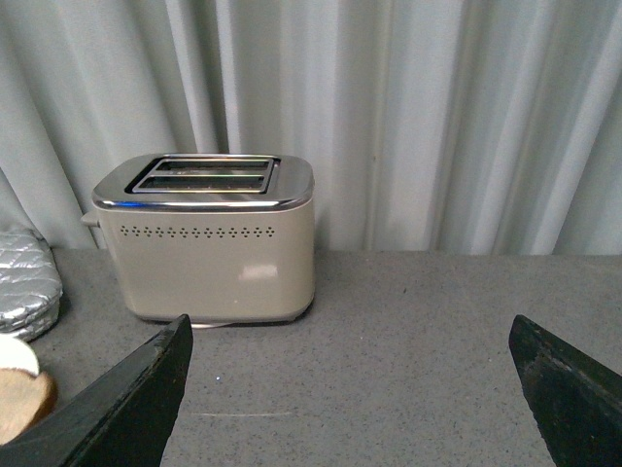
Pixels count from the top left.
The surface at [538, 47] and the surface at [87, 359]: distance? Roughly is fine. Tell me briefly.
approx 27 inches
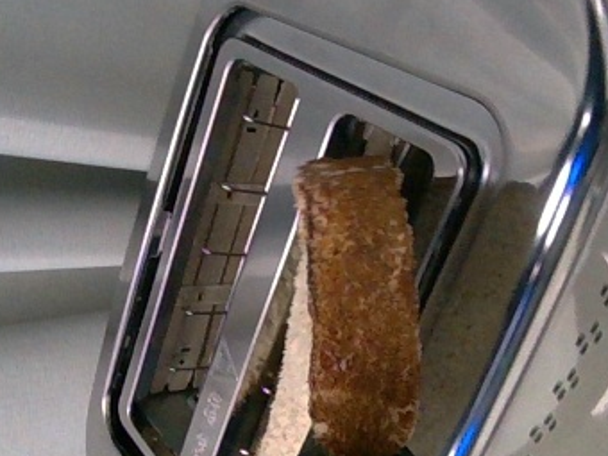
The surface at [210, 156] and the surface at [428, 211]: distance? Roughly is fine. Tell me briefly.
approx 4 inches
